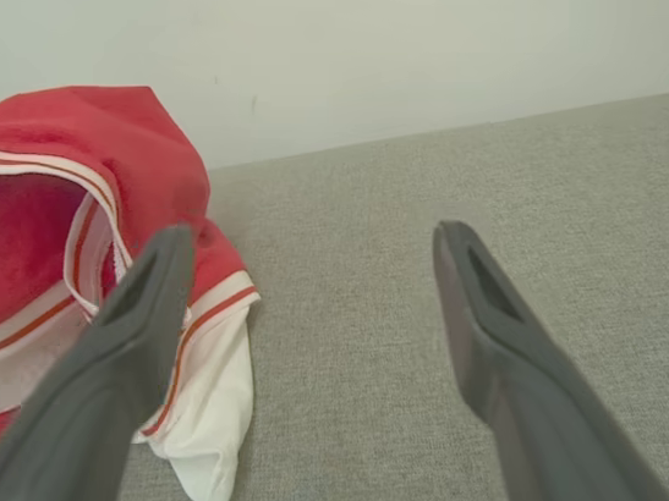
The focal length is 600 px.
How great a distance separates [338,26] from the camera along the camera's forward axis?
0.60 m

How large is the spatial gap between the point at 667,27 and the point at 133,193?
58.0 cm

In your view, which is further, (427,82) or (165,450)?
(427,82)

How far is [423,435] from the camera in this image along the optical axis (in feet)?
0.81

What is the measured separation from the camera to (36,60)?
0.63m

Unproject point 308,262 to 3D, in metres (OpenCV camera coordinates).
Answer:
(-0.015, 0.006, 0.355)

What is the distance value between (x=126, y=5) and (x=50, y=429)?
0.62m

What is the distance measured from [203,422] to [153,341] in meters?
0.18

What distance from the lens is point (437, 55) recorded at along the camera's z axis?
617 mm

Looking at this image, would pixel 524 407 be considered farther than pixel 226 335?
No

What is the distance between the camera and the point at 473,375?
89mm

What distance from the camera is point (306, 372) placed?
284 mm

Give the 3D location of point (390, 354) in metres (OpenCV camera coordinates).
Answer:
(0.026, 0.048, 0.283)

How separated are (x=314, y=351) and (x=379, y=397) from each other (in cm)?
4.4

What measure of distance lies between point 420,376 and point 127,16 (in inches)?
20.28

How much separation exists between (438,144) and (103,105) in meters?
0.27

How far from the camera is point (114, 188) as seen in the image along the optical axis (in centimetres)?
23.3

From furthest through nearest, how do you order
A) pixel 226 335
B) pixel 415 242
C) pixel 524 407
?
pixel 415 242 → pixel 226 335 → pixel 524 407

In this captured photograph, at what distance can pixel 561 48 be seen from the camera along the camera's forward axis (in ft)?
1.99

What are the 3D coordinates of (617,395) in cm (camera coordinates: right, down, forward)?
(11.5, 5.9, 24.5)

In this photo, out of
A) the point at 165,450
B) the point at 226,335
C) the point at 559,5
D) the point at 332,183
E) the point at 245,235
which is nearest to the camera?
the point at 165,450

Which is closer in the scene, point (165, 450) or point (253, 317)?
point (165, 450)

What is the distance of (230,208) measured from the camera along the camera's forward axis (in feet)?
1.44
